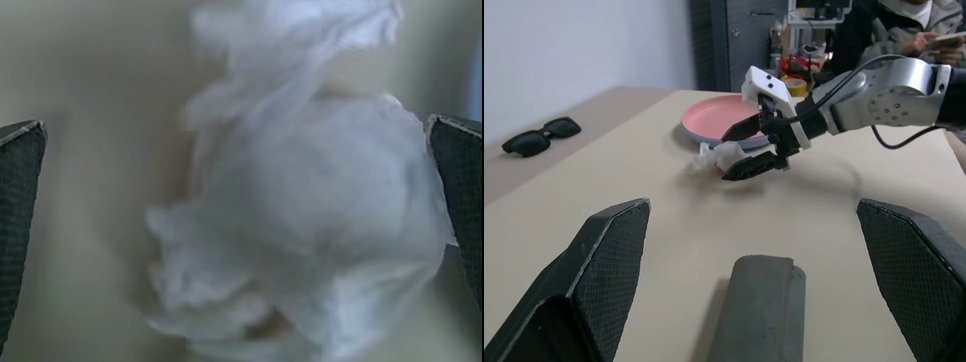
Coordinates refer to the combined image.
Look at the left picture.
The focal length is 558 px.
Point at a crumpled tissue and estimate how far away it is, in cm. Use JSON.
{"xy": [299, 221], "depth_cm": 9.4}
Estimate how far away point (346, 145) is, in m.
0.098
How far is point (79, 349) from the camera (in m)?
0.097
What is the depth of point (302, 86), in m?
0.108
